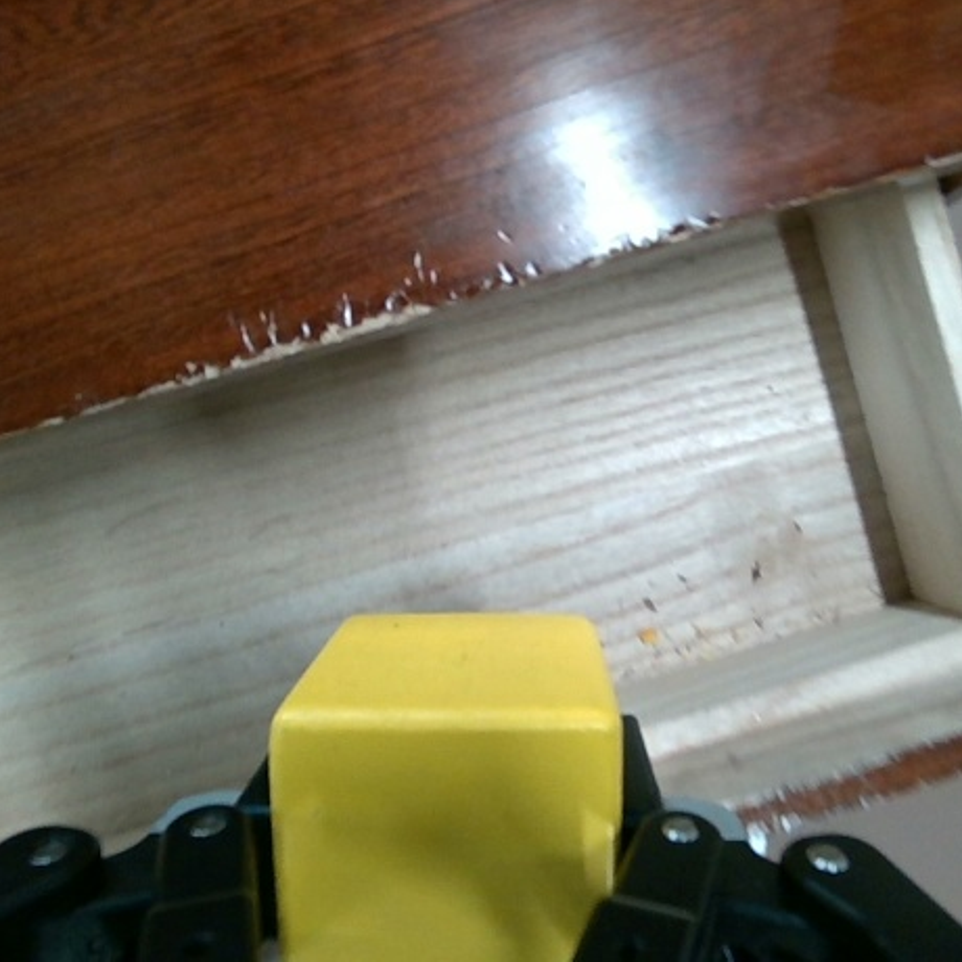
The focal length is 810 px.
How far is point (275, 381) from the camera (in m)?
0.24
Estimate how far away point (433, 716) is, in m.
0.11
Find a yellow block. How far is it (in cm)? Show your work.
Pixel: (446, 762)
Opposite edges: (272, 788), (620, 788)
Size in the image = 620 - 272 = 348 px
Actual size: about 4.8 cm
Depth = focal length * actual size / size in the image = 810 * 4.8 / 348 = 11.2 cm
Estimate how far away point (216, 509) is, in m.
0.24
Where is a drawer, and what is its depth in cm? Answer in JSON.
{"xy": [720, 444], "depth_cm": 24.6}
